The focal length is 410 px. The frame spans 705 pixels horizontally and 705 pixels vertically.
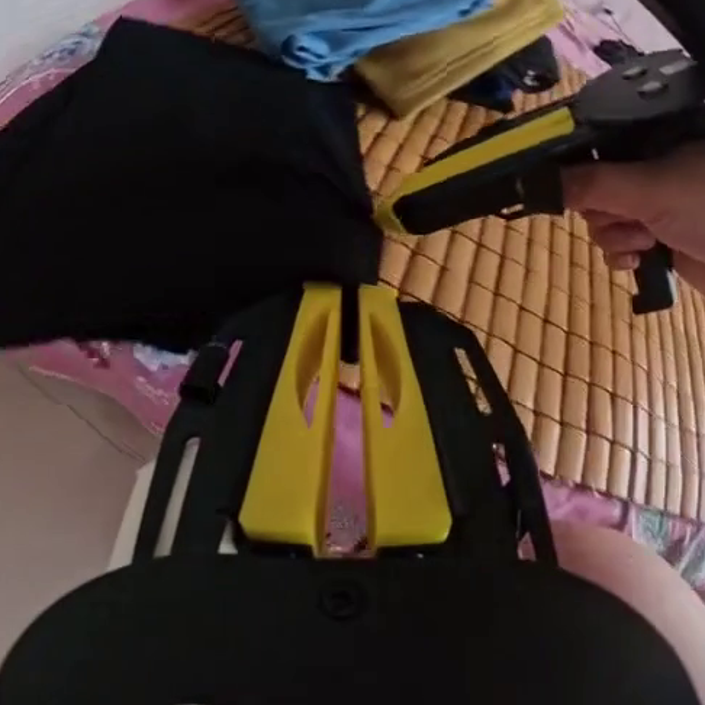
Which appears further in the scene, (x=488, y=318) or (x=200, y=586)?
(x=488, y=318)

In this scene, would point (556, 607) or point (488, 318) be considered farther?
point (488, 318)

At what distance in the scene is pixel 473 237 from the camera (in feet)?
1.284

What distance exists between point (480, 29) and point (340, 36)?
0.190 m

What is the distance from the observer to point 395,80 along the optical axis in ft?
1.361

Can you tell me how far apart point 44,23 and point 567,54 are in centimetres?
112.2

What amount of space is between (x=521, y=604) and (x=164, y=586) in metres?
0.051

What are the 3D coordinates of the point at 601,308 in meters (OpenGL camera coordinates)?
(0.276, 0.040, -0.404)

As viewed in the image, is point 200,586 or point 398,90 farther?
point 398,90

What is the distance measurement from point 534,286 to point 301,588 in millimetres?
397

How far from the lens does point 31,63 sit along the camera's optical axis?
310 mm

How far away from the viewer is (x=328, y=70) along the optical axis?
36.4 centimetres

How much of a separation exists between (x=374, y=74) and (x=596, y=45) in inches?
44.46

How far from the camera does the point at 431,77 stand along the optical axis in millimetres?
409

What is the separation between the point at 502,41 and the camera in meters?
0.384

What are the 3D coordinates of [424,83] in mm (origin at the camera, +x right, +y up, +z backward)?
(87, 317, -413)

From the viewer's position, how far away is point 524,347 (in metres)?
0.355

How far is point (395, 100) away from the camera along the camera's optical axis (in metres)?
0.423

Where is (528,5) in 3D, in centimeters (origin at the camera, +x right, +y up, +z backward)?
(22.4, 42.1, -35.7)

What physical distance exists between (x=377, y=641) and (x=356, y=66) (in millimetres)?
519

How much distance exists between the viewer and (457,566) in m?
0.056
